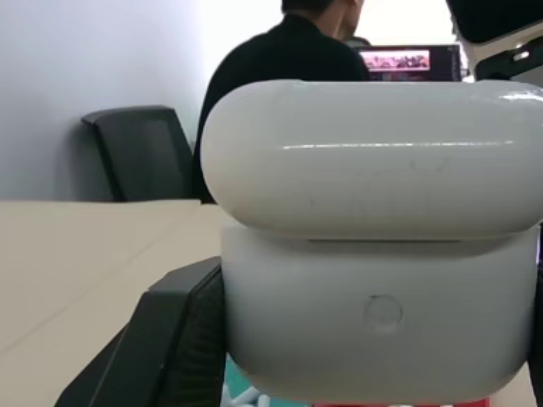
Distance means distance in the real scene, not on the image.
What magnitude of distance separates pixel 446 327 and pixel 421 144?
28 millimetres

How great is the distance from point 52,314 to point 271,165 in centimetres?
43.1

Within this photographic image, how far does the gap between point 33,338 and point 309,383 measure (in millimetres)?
383

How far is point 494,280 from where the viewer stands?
79mm

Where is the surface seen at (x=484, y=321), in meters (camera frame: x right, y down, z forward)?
(0.032, 0.018, 0.080)

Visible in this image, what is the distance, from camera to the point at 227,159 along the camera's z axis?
81 millimetres

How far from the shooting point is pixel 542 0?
0.148 m

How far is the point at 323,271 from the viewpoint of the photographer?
0.083 metres

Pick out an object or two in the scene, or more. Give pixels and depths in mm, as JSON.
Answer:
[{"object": "glossy white case", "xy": [384, 241], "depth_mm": 81}]

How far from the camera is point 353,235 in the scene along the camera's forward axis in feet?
0.260

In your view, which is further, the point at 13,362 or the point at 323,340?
the point at 13,362

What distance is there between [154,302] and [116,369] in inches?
0.55

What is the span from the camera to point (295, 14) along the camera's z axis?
1.101 meters

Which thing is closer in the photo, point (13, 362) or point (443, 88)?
point (443, 88)

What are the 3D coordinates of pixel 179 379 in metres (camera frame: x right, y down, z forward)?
(-0.011, 0.022, 0.068)

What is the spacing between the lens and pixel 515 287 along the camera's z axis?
79 millimetres

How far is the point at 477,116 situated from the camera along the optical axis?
2.94 inches
